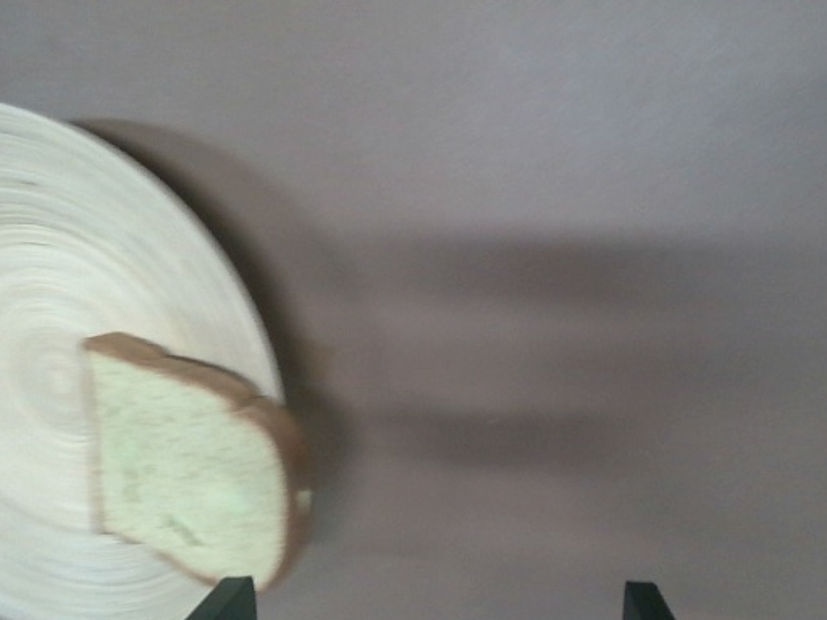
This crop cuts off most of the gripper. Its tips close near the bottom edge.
### What is the distance that the fingertips are from the plate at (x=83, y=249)? Round it.
28 centimetres

### What is the distance that the fingertips are from the bread? Round it.
19 centimetres

